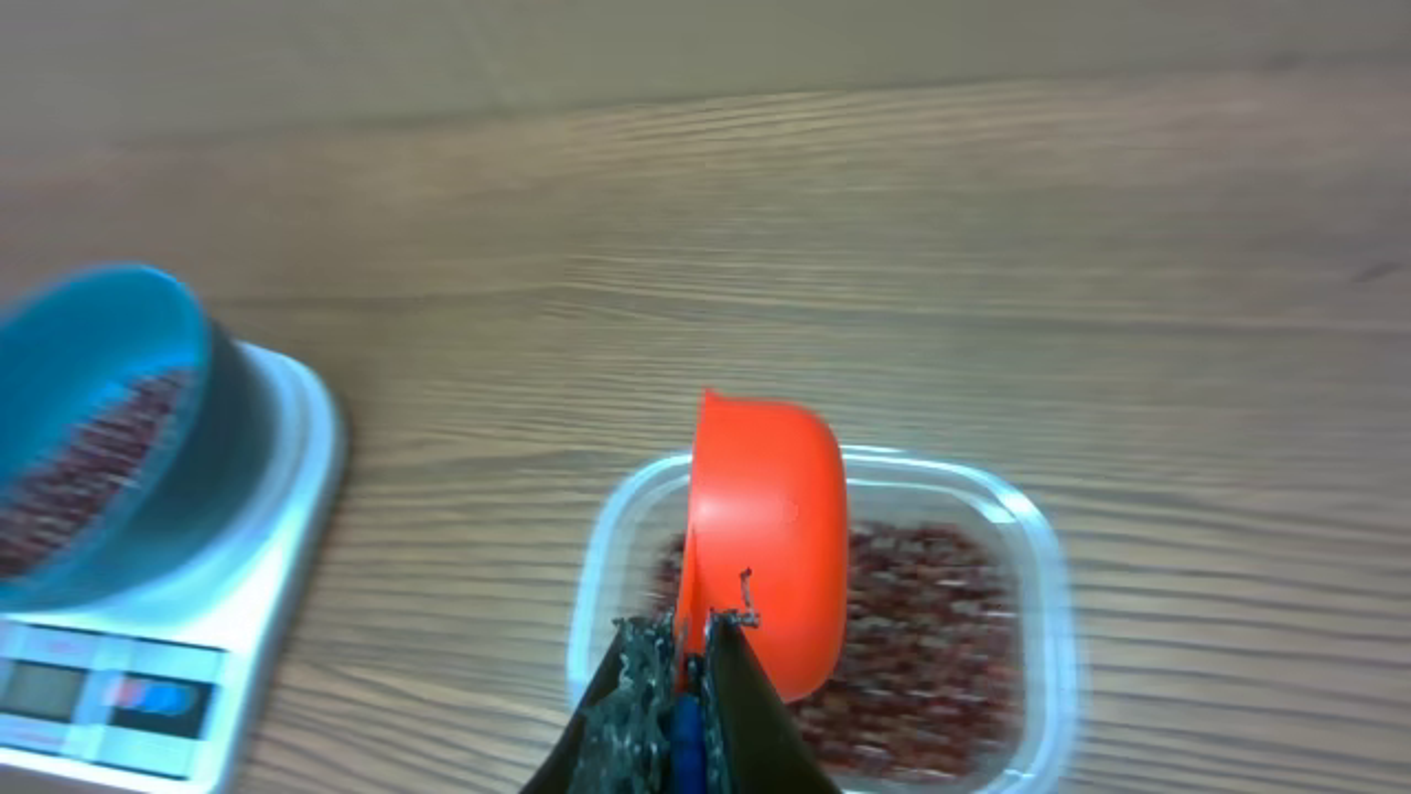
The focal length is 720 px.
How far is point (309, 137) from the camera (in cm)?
55.2
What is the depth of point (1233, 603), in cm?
27.0
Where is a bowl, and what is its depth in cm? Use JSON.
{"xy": [909, 488], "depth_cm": 25.2}
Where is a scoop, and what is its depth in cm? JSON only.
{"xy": [766, 508], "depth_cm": 12.6}
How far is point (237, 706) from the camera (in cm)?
32.1
